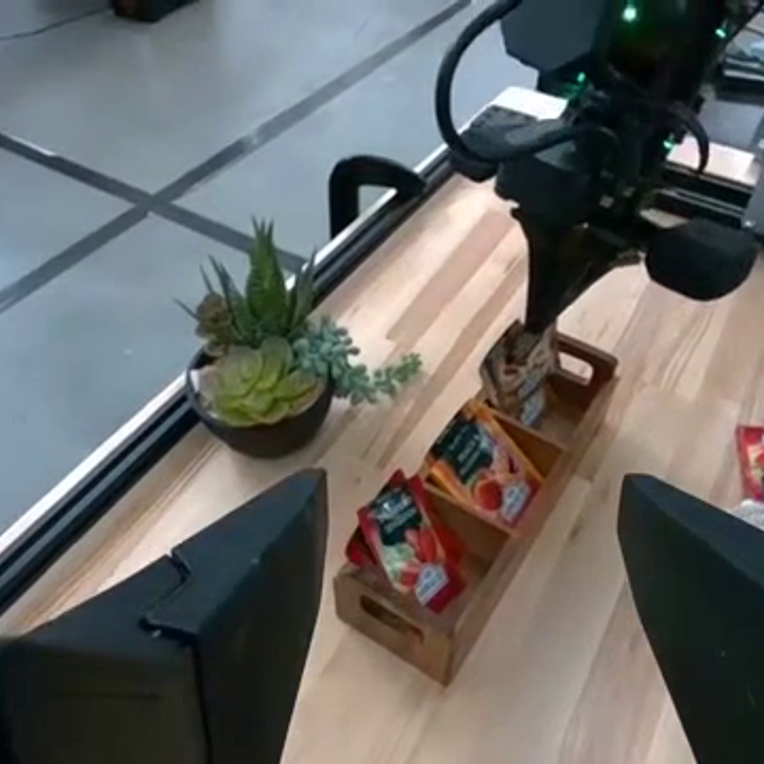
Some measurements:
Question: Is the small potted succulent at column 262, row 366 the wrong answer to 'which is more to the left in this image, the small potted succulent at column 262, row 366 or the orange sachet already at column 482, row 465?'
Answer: no

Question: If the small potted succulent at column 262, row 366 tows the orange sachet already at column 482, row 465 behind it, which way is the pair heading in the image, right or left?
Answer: left

